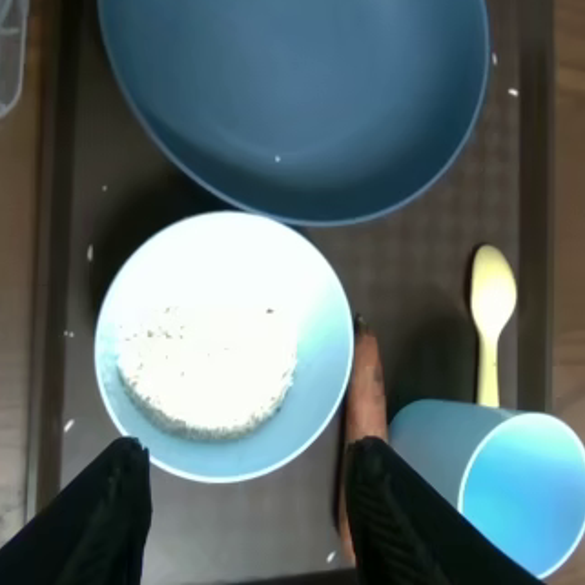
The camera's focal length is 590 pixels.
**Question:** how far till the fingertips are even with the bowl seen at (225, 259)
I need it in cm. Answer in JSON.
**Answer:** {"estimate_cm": 19.6}

